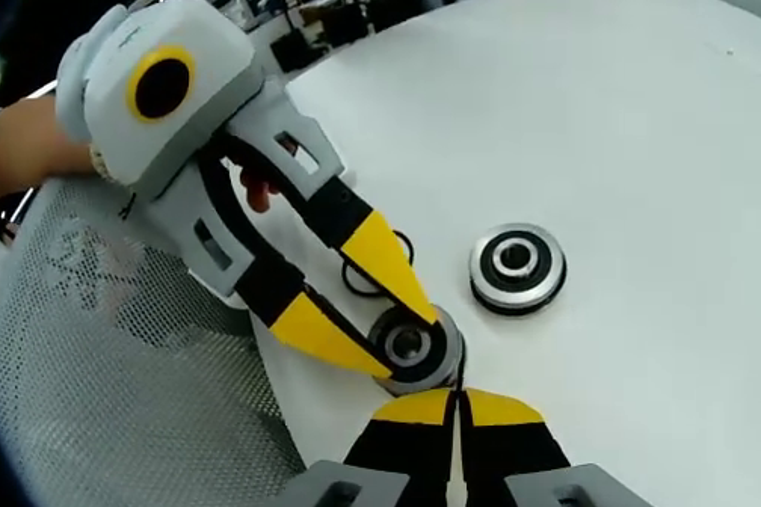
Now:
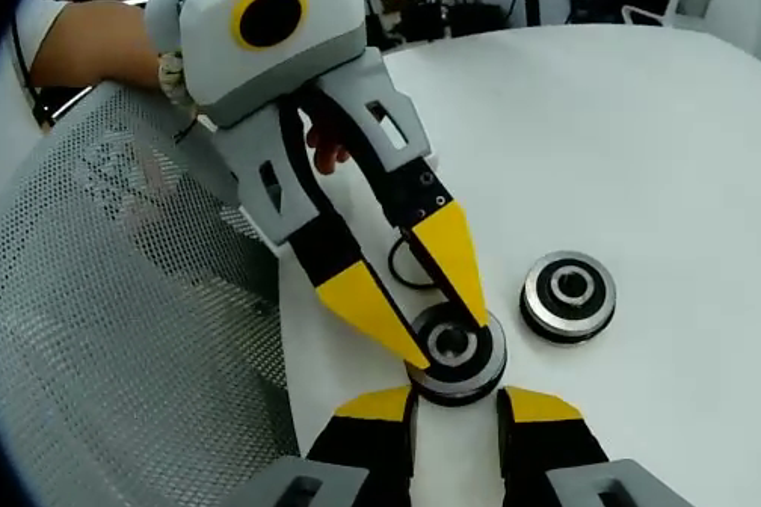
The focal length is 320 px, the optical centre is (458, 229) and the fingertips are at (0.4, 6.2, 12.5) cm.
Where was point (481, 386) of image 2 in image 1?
[445, 378]
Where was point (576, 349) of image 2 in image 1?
[533, 319]
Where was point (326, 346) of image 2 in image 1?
[304, 374]
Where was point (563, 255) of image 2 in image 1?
[502, 229]
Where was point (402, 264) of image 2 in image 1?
[353, 277]
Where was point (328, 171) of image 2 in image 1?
[263, 208]
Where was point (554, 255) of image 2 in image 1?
[493, 231]
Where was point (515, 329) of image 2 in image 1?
[471, 311]
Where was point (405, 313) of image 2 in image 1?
[360, 327]
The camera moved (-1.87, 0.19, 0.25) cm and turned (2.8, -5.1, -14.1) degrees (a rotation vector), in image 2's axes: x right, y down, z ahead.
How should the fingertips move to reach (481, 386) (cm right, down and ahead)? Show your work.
Match in image 1: (445, 378)
Lens distortion: too large to triangulate
Depth: about 11.2 cm
Right of the camera: about 0.9 cm
Down from the camera: about 6.0 cm
From the fingertips = (right, down, depth) - fingertips = (0.9, 6.0, 11.2) - (0.4, 6.2, 12.5) = (0.5, -0.2, -1.3) cm
Between the fingers? yes
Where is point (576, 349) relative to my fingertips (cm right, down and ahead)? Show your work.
Match in image 1: (533, 319)
Lens distortion: too large to triangulate
Depth: about 13.1 cm
Right of the camera: about 5.3 cm
Down from the camera: about 5.4 cm
From the fingertips = (right, down, depth) - fingertips = (5.3, 5.4, 13.1) - (0.4, 6.2, 12.5) = (4.9, -0.8, 0.6) cm
Between the fingers? maybe
